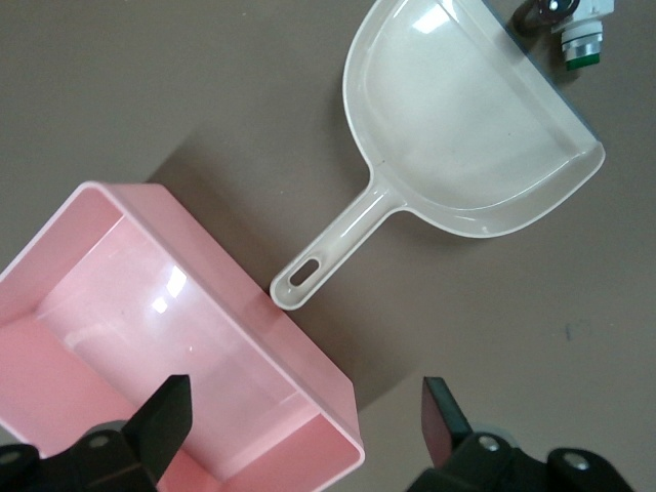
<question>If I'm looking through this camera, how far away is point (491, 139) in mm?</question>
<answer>360 mm</answer>
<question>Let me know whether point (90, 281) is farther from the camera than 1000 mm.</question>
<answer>no</answer>
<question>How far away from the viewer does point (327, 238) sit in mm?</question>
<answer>325 mm</answer>
